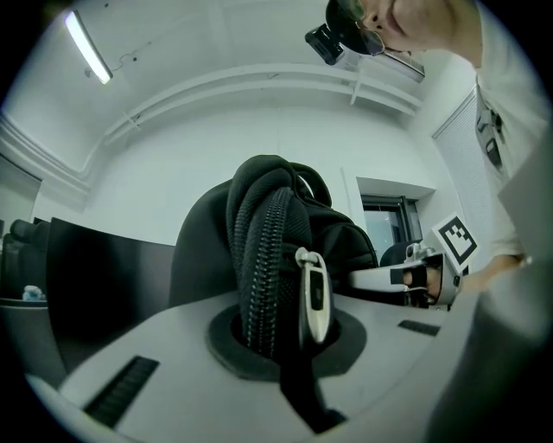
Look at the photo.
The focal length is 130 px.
Q1. How far away does pixel (170,166) sit from the point where this was shot? (Unit: centimeters) A rough figure will do. Return JSON.
A1. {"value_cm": 106}

Q2. How far away does pixel (202,106) sit from the point where this was shot? (Unit: centimeters) A rough figure will do. Return JSON.
A2. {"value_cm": 133}

Q3. How far away does pixel (370,162) sit from the point where this was shot? (Unit: centimeters) A rough figure will do. Return JSON.
A3. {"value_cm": 99}

